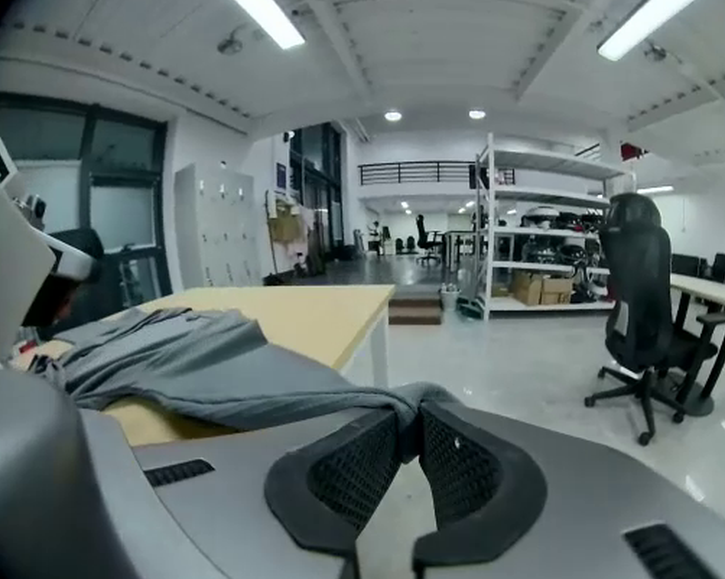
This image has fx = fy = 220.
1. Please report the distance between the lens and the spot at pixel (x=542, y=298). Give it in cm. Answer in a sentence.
In camera coordinates, the spot at pixel (x=542, y=298) has a depth of 181.8 cm.
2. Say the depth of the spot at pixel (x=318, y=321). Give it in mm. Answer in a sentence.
The range from the camera to the spot at pixel (x=318, y=321) is 439 mm.
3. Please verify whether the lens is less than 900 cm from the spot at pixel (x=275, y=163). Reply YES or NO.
YES
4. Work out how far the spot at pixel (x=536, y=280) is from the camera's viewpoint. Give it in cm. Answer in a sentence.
From where the picture was taken, the spot at pixel (x=536, y=280) is about 179.6 cm away.
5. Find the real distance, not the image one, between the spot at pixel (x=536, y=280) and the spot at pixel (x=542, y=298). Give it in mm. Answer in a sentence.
The Euclidean distance from the spot at pixel (x=536, y=280) to the spot at pixel (x=542, y=298) measures 220 mm.
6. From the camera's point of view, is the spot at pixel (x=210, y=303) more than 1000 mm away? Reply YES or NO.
NO
